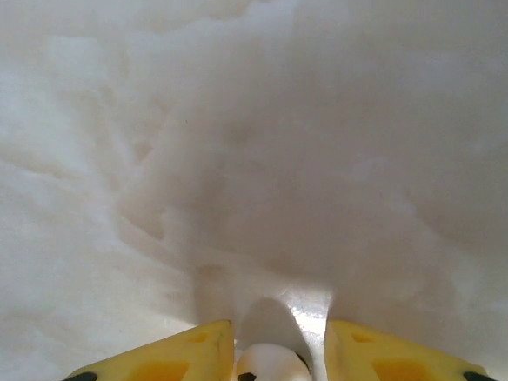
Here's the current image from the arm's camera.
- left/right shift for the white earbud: 0.3 cm to the left
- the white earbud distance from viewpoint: 9.0 cm
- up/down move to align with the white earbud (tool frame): 0.5 cm down
